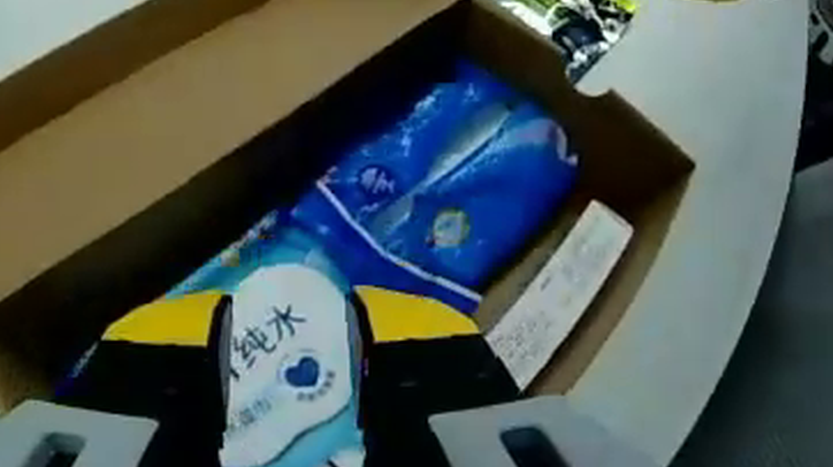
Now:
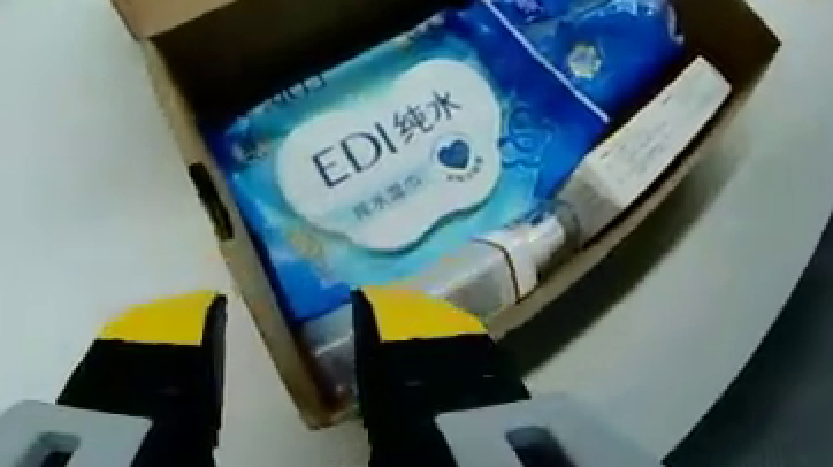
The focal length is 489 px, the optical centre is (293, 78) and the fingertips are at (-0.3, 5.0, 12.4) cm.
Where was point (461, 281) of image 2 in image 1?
out of view
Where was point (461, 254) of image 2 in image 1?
out of view
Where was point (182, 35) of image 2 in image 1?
[0, 308]
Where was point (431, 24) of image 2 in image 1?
[263, 227]
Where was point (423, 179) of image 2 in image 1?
[272, 401]
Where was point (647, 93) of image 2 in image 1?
[535, 239]
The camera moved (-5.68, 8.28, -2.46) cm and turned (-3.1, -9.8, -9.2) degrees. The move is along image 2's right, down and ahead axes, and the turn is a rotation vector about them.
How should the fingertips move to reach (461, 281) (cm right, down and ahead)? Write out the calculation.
In image 1: out of view, so can't triangulate
Depth by eye ~ 15.6 cm
Right of the camera ~ 6.0 cm
Down from the camera ~ 7.2 cm
From the fingertips = (right, down, depth) - fingertips = (6.0, 7.2, 15.6) - (-0.3, 5.0, 12.4) = (6.3, 2.2, 3.2) cm
If I closed now, would that point be between the fingertips? no
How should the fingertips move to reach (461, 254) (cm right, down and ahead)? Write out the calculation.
In image 1: out of view, so can't triangulate
Depth by eye ~ 17.0 cm
Right of the camera ~ 6.4 cm
Down from the camera ~ 6.7 cm
From the fingertips = (right, down, depth) - fingertips = (6.4, 6.7, 17.0) - (-0.3, 5.0, 12.4) = (6.7, 1.7, 4.6) cm
If I closed now, would that point be between the fingertips? no
